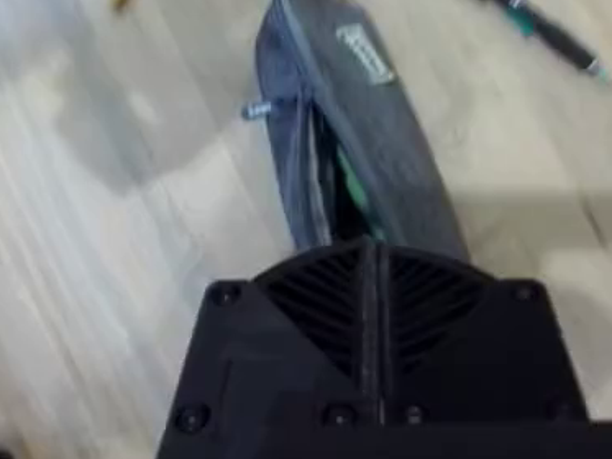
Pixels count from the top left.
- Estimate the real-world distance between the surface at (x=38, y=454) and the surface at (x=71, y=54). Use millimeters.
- Around 266 mm.
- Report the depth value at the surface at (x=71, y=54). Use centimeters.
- Around 40.4 cm.
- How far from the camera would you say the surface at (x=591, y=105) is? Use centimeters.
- Around 34.1 cm.
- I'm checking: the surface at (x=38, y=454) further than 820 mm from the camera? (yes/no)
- No.
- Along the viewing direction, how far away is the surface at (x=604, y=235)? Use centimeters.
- Around 34.3 cm.
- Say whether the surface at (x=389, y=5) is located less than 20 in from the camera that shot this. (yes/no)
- Yes.
